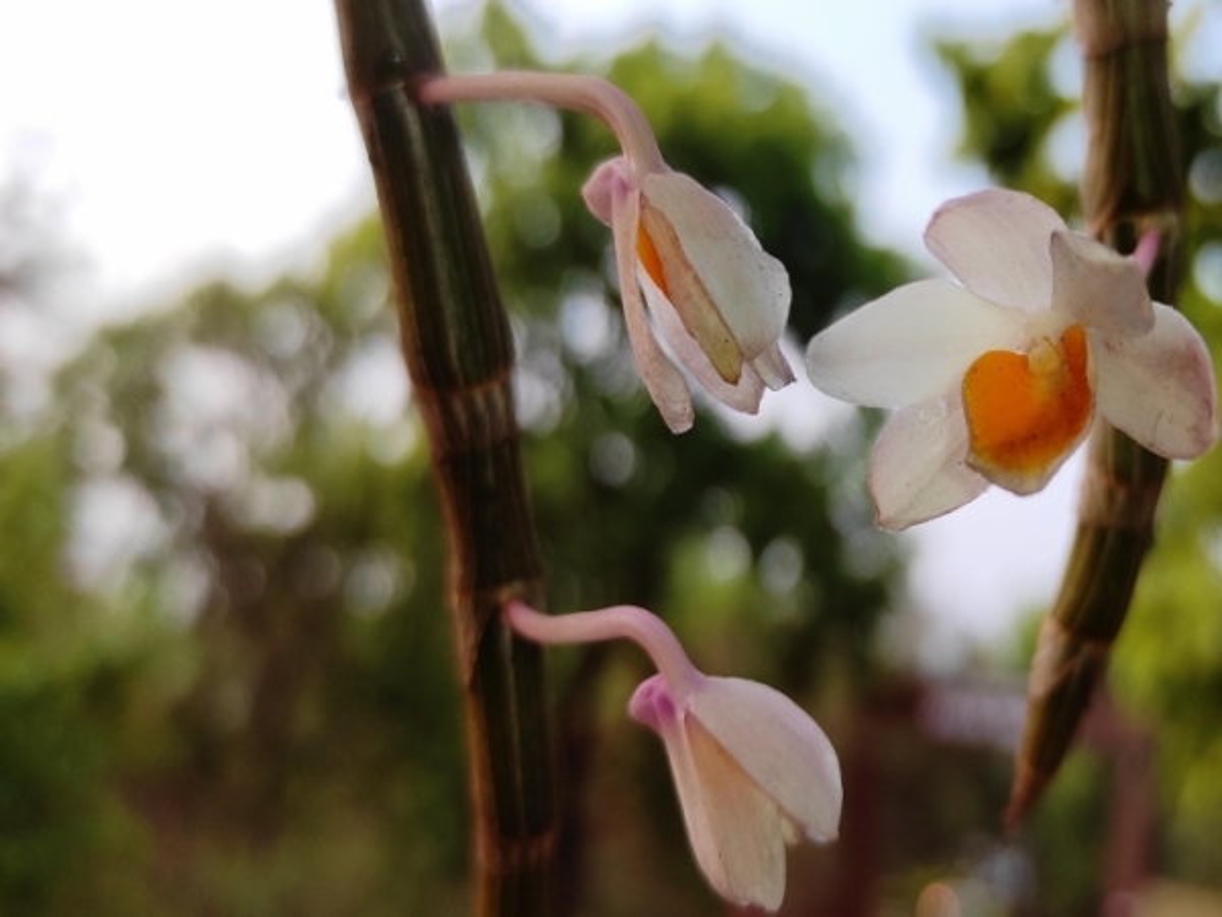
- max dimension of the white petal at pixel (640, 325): 2 centimeters
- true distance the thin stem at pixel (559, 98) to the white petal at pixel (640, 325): 2 centimeters
